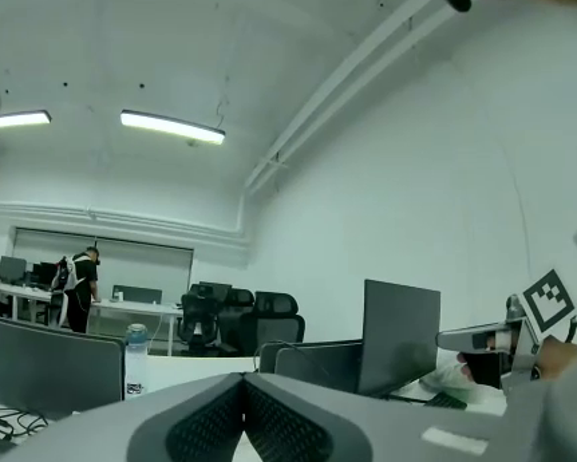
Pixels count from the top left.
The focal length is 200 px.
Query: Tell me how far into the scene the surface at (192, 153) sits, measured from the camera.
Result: 3.05 meters.
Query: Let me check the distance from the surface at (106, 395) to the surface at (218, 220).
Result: 3.19 meters.
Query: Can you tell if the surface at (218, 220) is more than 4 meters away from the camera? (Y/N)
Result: N.
